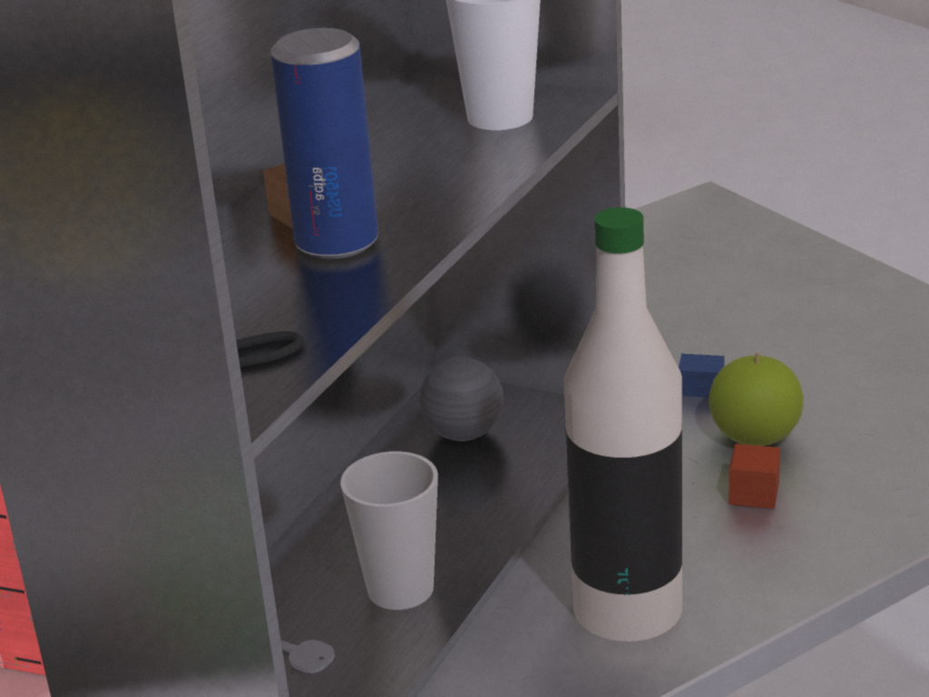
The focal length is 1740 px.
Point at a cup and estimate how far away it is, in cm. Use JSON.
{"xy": [394, 527], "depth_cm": 117.2}
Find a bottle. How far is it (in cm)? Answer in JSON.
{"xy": [624, 451], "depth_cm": 110.9}
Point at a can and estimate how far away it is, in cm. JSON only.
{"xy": [325, 142], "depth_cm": 104.0}
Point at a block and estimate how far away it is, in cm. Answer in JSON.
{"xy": [699, 373], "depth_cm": 144.1}
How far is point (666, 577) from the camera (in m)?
1.170
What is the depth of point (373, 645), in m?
1.185
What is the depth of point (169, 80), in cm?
79.9
